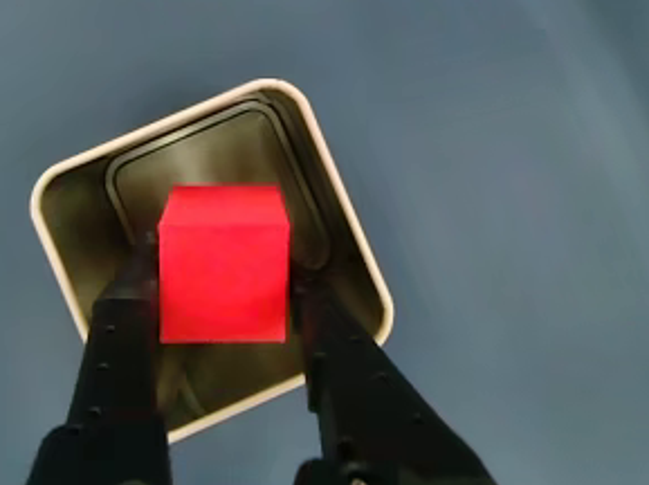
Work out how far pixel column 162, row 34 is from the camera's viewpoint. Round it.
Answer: 19 centimetres.
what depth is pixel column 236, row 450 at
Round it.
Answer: 22 centimetres.
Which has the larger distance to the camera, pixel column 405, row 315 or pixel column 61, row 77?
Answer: Pixel column 405, row 315.
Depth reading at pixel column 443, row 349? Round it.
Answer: 24 centimetres.
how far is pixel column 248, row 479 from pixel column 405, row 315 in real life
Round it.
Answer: 8 centimetres.
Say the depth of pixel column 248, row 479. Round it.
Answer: 22 centimetres.
